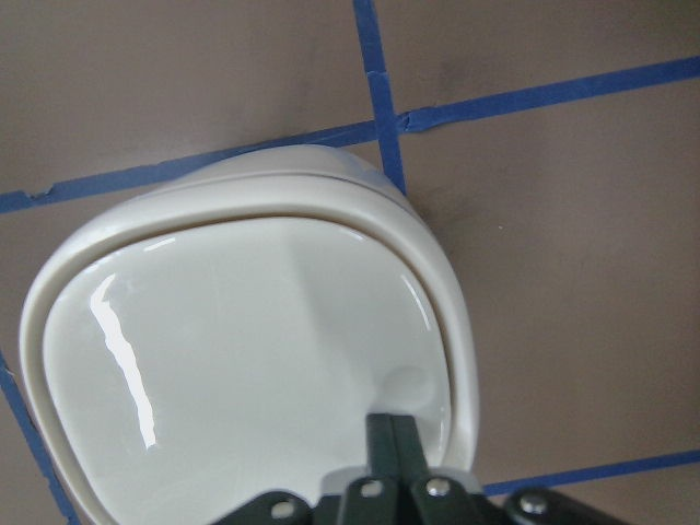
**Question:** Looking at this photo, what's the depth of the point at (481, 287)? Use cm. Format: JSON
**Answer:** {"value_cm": 28.0}

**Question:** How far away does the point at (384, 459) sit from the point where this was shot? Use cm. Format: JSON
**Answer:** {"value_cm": 12.8}

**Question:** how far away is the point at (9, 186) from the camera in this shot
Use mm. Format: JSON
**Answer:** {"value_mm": 256}

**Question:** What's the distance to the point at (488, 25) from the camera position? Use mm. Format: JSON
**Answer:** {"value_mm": 235}

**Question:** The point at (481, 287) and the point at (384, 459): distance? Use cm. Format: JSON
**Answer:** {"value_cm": 16.7}

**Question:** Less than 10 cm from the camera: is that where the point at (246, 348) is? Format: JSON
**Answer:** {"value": false}

